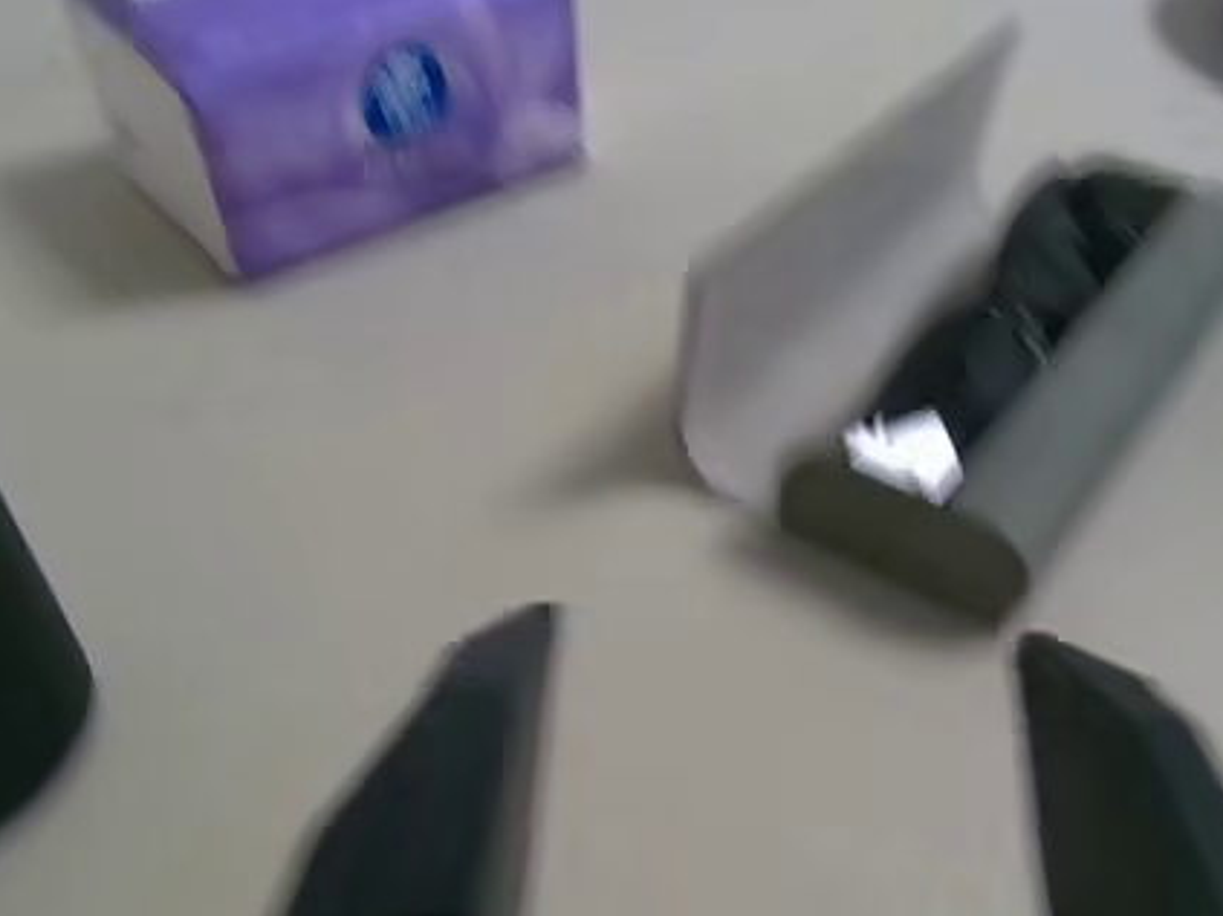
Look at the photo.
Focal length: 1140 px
Quick check: width of the white tissue seen at 909,452 (cm)? No need to be exact. Number only.
=> 2
depth of the white tissue seen at 909,452
(in cm) No need to be exact. Number only.
=> 23
